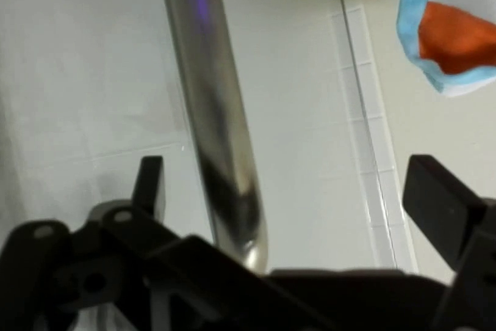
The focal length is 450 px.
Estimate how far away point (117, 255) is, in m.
0.111
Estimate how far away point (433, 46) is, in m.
0.415
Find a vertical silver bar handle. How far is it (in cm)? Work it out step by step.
Location: (205, 71)
Edges: (184, 94), (239, 83)
Span in pixels = √((239 − 184)² + (94 − 83)²) = 56 px
Actual span ≈ 2.0 cm
Distance = focal length × actual span ÷ span in pixels = 450 × 2.0 ÷ 56 = 16.1 cm
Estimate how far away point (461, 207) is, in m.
0.126
